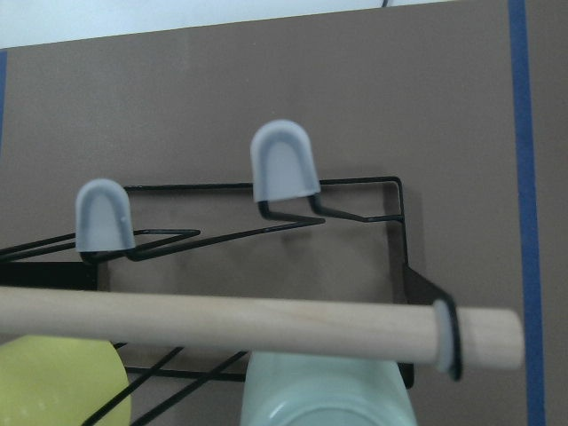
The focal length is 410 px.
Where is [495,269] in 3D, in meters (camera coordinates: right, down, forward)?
(0.133, 0.034, 0.259)

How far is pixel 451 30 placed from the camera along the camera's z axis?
0.903 ft

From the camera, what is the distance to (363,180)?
274 millimetres

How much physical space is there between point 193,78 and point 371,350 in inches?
10.45

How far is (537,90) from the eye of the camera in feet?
0.858

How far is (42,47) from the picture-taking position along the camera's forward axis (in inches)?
13.43

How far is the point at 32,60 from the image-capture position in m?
0.342

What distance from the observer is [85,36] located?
0.341 m

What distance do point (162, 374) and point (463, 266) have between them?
0.221m

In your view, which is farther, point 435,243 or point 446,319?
point 435,243

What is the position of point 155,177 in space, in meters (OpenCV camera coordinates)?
(-0.097, -0.028, 0.311)

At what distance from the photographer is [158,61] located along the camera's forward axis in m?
0.318

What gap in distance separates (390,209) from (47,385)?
0.213m

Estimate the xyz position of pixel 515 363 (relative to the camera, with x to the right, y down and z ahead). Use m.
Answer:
(0.054, 0.035, 0.095)

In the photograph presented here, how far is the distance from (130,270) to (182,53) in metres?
0.169

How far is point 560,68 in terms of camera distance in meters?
0.260

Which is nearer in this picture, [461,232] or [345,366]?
[345,366]

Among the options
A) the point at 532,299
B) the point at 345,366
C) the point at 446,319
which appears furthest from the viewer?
the point at 532,299

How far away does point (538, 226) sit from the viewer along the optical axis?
256 millimetres

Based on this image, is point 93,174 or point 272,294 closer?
point 272,294

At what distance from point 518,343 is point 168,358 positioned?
25.3cm

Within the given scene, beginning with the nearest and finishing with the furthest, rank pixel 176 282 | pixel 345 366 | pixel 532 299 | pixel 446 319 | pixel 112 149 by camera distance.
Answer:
pixel 446 319
pixel 345 366
pixel 532 299
pixel 176 282
pixel 112 149

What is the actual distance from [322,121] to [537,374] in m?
0.210
